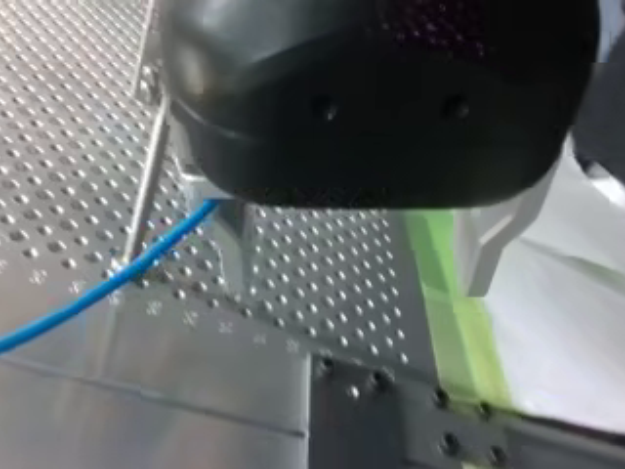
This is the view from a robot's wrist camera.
The spot at pixel (x=514, y=311) sits deeper in the scene than the spot at pixel (x=157, y=167), by 15 cm.
Relative to the camera, the spot at pixel (x=110, y=63) sits at a depth of 51 cm.
From where the picture was taken, the spot at pixel (x=604, y=448) is about 37 cm away.
In camera coordinates, the spot at pixel (x=116, y=165) has a depth of 40 cm.
The spot at pixel (x=59, y=405) has a depth from the camera of 26 cm.
The distance of the spot at pixel (x=157, y=167) from the spot at pixel (x=59, y=405) is about 12 cm.
Seen from the camera, the spot at pixel (x=92, y=79) lies at a depth of 48 cm.
